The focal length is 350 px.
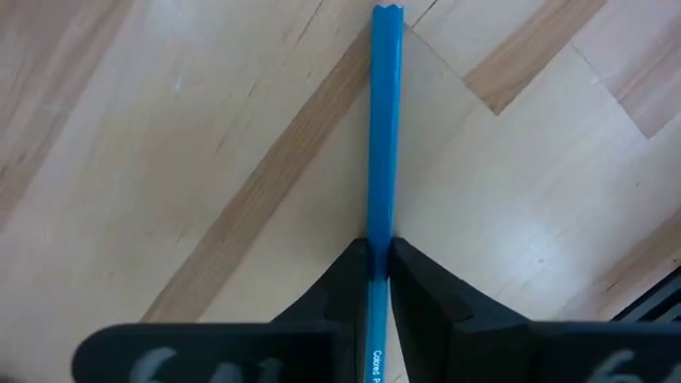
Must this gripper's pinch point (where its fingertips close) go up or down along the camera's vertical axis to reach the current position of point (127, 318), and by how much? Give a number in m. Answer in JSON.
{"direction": "down", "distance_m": 0.020}

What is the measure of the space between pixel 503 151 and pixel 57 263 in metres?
0.13

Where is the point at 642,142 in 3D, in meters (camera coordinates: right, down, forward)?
(0.082, -0.015, 0.093)

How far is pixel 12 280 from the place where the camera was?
100mm

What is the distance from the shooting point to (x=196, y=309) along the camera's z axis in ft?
0.35

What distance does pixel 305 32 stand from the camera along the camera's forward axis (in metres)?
0.08

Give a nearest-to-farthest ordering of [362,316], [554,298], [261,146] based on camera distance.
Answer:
1. [362,316]
2. [261,146]
3. [554,298]

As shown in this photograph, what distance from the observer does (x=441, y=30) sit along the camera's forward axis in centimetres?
7.9

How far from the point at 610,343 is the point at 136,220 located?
105 mm

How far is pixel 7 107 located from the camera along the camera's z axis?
81 mm

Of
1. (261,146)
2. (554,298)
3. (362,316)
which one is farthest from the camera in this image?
(554,298)

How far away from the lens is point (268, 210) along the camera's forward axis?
3.80 inches

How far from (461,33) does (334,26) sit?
30 mm

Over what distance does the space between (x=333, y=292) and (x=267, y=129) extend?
0.144 feet

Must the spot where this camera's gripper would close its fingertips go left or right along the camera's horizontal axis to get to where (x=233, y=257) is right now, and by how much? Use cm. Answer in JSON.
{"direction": "left", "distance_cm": 4.3}

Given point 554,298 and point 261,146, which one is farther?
point 554,298

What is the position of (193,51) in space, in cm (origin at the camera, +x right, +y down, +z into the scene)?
(-3.5, -3.3, 7.9)

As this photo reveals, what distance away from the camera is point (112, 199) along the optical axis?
93 mm

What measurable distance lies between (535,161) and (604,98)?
2.2 cm

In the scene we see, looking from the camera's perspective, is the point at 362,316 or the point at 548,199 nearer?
the point at 362,316

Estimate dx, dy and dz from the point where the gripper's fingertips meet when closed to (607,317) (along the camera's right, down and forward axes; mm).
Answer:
(80, 23, 8)

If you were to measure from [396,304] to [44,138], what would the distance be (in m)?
0.10

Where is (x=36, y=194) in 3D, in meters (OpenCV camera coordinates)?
(-0.082, 0.000, 0.091)

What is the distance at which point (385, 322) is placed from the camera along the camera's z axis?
0.355 feet

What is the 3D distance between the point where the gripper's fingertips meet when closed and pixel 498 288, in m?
0.04

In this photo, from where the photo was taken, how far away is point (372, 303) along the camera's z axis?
0.10 meters

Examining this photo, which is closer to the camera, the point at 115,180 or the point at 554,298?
the point at 115,180
